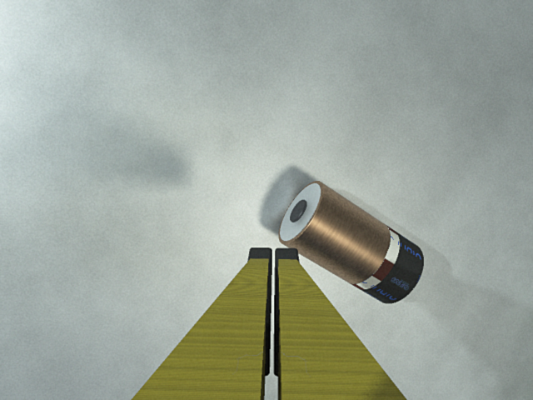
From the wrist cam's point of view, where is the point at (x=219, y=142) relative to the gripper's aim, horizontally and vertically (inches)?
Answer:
Left by 1.0 inches; up by 1.1 inches.
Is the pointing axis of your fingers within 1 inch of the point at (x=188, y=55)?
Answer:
No.
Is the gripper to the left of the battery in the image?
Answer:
Yes.
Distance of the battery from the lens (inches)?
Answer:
Approximately 6.9 inches.
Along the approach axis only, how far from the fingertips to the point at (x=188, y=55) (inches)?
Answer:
Approximately 3.0 inches.
